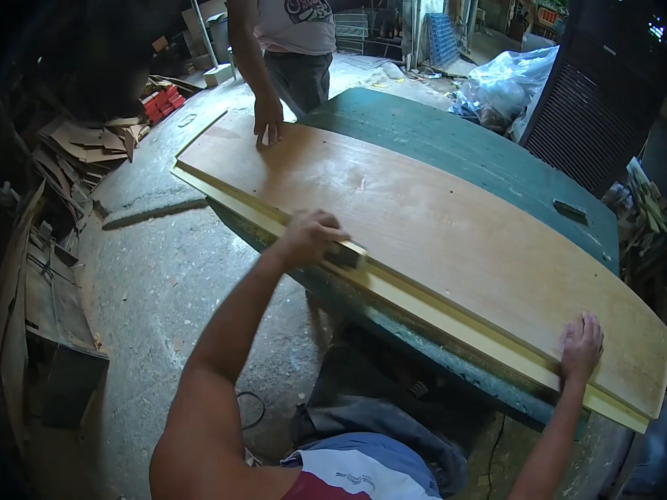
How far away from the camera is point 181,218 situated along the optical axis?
65.13 inches

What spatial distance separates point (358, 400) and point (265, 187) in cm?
55.9

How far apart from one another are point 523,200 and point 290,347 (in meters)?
1.087

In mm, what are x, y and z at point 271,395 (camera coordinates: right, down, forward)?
(-294, 655, 1002)

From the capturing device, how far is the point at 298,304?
121.9 cm

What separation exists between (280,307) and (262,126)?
32.54 inches

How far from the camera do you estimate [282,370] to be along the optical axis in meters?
1.058

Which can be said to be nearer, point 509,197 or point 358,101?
point 509,197

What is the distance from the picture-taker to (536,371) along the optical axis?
0.346m

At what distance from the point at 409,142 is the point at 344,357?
25.72 inches

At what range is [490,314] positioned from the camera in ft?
1.328

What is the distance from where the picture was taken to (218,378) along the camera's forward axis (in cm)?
31.3

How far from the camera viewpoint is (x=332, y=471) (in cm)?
21.2

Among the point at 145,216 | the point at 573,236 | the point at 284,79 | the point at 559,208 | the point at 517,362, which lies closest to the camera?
the point at 517,362

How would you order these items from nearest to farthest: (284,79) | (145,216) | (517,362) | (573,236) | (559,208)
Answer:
(517,362)
(573,236)
(559,208)
(284,79)
(145,216)

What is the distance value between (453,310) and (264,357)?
955mm

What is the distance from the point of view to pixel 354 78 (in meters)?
2.194

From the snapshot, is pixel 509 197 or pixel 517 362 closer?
pixel 517 362

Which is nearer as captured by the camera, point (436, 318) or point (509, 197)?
point (436, 318)

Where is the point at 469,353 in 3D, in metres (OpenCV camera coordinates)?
(0.259, 0.199, 0.412)

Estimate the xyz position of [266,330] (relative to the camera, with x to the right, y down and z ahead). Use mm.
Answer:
(-326, 382, 1158)

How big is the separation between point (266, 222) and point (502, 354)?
596 millimetres

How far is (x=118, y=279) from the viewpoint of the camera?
58.43 inches
